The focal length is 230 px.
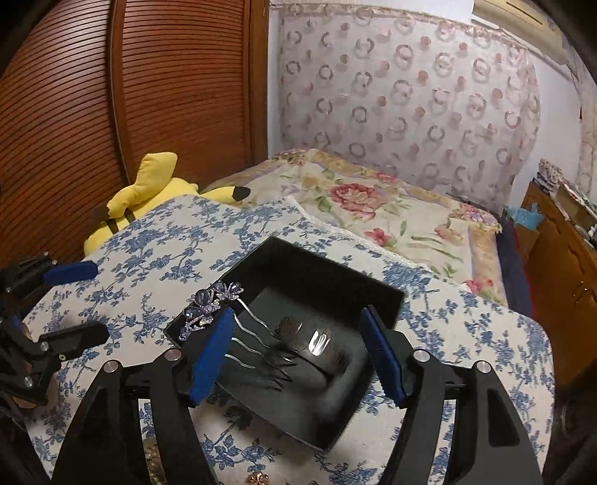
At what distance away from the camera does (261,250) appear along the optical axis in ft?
0.657

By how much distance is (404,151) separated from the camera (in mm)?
1623

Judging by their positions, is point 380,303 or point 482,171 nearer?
point 380,303

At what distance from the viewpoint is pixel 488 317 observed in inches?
7.73

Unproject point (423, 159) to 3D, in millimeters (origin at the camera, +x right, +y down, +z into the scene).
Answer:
(1036, -763, 1578)

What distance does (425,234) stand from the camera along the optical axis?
31.58 inches

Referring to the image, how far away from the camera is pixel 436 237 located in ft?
2.601

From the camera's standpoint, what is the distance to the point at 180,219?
0.334 meters

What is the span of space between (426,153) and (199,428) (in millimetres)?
2034

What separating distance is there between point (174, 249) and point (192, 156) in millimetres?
807

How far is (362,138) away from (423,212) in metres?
1.125

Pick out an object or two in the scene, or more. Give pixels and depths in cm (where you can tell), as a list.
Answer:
- purple flower hair comb (211,308)
- bangle (317,345)
- black box (388,299): 16.6 cm

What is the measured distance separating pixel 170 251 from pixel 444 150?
1.959 m

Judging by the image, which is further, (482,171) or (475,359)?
(482,171)

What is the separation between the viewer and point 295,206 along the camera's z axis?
2.730ft

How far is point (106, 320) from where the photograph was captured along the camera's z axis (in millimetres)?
185

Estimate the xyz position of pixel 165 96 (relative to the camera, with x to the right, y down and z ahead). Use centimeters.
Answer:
(-50.8, -60.2, 62.6)

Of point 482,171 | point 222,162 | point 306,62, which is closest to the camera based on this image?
point 222,162
